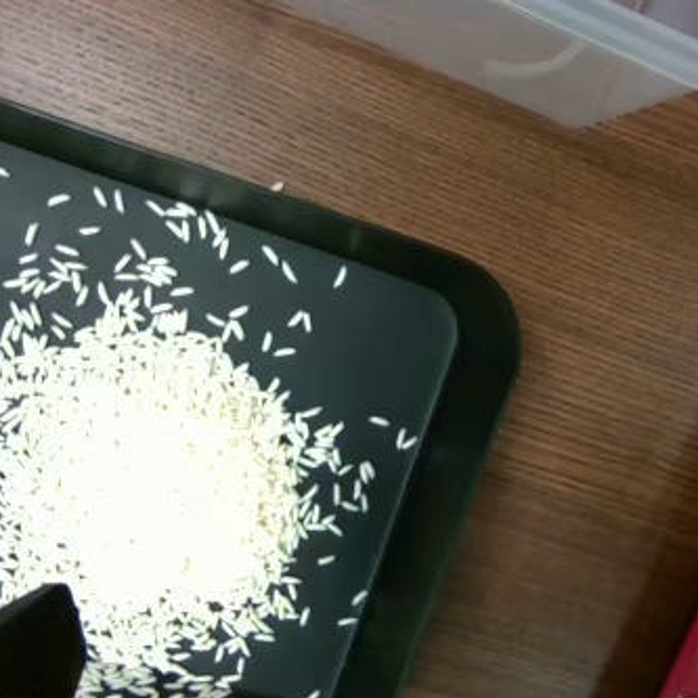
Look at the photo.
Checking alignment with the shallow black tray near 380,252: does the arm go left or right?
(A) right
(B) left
(B) left
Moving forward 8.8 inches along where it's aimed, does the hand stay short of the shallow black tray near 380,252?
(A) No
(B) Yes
(A) No
